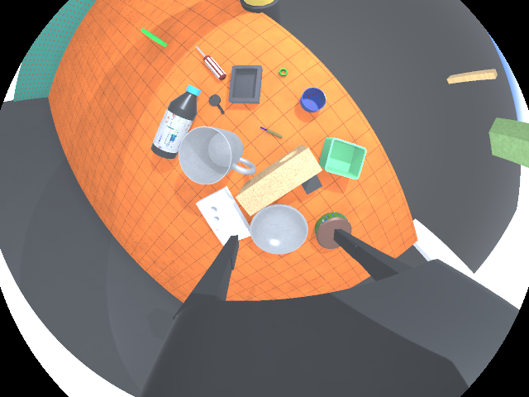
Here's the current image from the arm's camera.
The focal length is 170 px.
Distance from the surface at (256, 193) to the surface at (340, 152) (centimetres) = 19.4
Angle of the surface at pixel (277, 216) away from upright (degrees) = 90
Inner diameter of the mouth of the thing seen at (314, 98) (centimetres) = 4.3
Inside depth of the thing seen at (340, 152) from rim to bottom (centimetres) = 4.9
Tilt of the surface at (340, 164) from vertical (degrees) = 89
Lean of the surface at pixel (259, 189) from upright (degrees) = 90
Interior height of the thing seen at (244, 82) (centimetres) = 1.7
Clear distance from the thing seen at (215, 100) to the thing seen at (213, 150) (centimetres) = 3.5
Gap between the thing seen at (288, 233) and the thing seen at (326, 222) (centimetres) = 2.2
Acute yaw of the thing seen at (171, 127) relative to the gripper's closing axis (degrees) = 55
